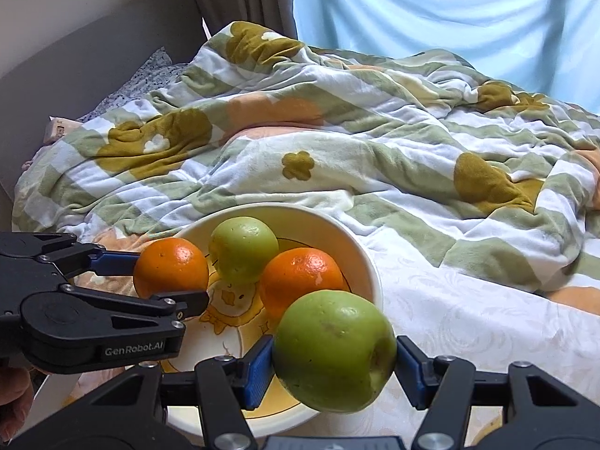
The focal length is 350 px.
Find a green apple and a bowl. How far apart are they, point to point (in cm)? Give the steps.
Green apple: at (334, 350), depth ~ 10.9 cm
Bowl: at (234, 321), depth ~ 25.1 cm
Offset across the image ~ 7.6 cm
Depth offset = 25.1 - 10.9 = 14.2 cm
Straight-line distance = sqrt(offset across the image**2 + depth offset**2) = sqrt(7.6**2 + 14.2**2) = 16.1 cm
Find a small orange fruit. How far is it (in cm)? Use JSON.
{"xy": [171, 265], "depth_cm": 21.3}
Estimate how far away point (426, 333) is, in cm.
23.8
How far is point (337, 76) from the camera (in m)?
0.713
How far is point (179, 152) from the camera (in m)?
0.768
